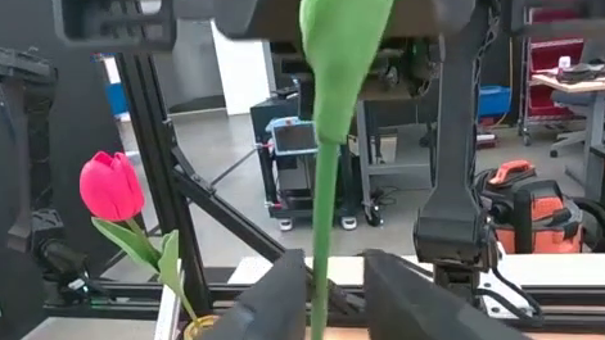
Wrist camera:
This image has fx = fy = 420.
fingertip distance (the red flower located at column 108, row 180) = 203 millimeters.
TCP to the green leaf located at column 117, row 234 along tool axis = 179 millimeters.
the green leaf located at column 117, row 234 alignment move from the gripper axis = Left 144 millimeters, then down 79 millimeters.
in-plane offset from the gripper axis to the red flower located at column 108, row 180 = Left 131 millimeters, then down 29 millimeters.
